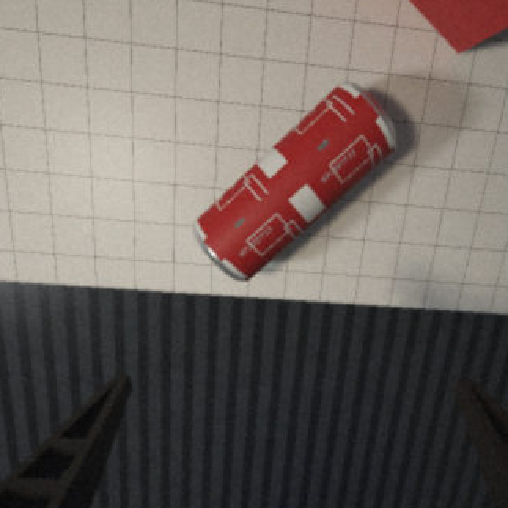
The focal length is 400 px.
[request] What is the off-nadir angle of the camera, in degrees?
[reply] 12 deg
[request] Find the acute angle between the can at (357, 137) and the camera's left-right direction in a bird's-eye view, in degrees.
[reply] 43 deg
